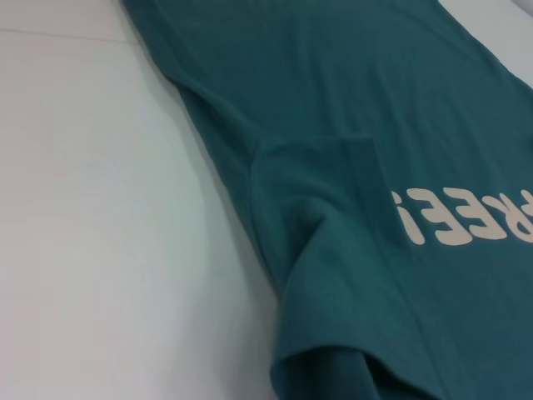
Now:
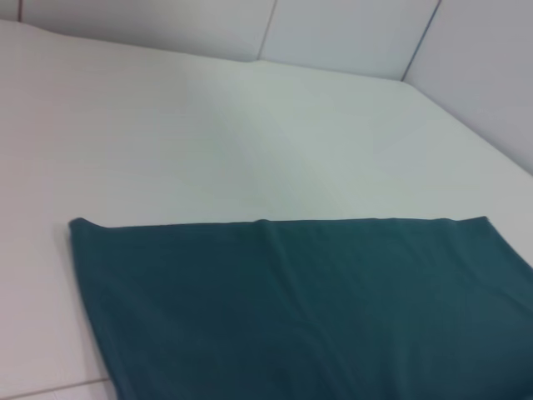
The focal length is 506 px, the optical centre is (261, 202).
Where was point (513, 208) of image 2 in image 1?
[517, 37]
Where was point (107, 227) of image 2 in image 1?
out of view
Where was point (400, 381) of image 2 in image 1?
[391, 101]
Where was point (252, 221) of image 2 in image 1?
out of view
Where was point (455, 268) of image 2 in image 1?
[453, 57]
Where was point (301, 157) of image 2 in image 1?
out of view
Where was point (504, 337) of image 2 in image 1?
[487, 101]
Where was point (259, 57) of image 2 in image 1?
out of view
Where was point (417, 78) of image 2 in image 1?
out of view
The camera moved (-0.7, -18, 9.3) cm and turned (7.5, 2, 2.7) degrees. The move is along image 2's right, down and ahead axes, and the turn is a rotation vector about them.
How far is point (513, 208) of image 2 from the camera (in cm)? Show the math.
Match in image 1: (517, 37)
Lens distortion: small
Without the rotation = (517, 37) rotated by (-7.5, -2, -2.7) degrees = (481, 99)
Disparity in y = 99 - 208 = -109 px
Pixels from centre = 99 - 202 = -103 px
Depth = (focal length × move down - pixels from centre × move ahead) / disparity = (506 × (-18) - (-103) × 9.3) / (-109) = (-9108 - (-957.9)) / (-109) = -8150.1 / (-109) = 74.8 cm
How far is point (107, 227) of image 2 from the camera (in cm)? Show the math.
Match in image 1: out of view, so can't triangulate
Depth by eye ≈ 43.7 cm
